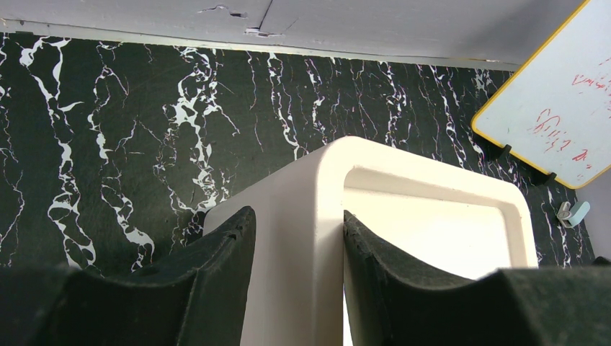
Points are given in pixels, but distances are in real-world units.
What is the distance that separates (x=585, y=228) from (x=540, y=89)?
412 mm

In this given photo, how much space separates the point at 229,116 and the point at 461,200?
0.298m

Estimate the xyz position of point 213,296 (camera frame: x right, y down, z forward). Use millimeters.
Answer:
(-21, 30, 77)

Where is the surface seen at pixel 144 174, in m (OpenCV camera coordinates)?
(-0.175, -0.002, 0.349)

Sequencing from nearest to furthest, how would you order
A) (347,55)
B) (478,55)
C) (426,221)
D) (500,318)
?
(500,318)
(426,221)
(347,55)
(478,55)

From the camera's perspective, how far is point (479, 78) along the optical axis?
0.663 meters

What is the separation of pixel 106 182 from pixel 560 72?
0.700 metres

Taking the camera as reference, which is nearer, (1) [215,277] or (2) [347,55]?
(1) [215,277]

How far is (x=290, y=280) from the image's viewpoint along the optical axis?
0.419 feet

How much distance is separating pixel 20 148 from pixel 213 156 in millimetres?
189

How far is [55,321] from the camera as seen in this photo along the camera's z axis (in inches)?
1.27

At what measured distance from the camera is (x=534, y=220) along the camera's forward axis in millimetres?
644

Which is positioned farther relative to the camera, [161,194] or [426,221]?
[161,194]

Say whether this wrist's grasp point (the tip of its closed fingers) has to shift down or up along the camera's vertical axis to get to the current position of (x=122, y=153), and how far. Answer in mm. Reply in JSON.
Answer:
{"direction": "up", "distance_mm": 43}

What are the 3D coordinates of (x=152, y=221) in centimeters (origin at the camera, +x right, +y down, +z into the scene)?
(-16.3, 5.0, 34.2)

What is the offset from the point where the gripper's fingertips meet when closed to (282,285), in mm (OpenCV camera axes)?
(-5, 29, -17)

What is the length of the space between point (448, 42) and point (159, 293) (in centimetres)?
66.6

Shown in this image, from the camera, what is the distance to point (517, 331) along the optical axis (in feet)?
0.105

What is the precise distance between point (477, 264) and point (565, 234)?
67.3cm

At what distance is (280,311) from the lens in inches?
5.15

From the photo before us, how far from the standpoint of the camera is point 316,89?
0.474 metres

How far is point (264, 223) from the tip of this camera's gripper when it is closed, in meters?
0.017

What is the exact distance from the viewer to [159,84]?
0.376 metres

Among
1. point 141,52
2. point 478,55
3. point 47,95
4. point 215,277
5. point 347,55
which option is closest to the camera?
point 215,277

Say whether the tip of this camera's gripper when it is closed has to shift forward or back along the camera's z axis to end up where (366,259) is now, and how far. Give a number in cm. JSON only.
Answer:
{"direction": "back", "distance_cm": 6.1}

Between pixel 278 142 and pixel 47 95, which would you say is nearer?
pixel 47 95

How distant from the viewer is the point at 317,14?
17.00 inches
